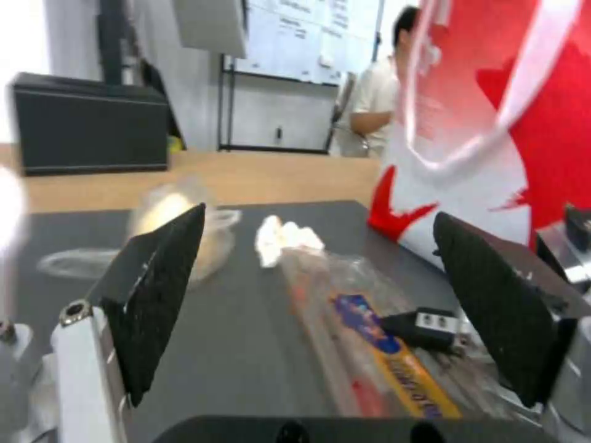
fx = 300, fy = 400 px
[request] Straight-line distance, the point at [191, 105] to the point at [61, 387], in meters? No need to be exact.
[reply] 2.77 meters
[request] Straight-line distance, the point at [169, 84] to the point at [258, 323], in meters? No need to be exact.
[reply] 2.59 meters
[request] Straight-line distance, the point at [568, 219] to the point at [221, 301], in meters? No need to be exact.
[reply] 0.26 meters
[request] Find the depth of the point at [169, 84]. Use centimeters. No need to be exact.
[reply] 246 centimeters
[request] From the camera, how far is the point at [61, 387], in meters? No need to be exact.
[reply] 0.06 meters
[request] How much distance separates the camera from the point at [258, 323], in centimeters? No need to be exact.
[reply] 26 centimeters
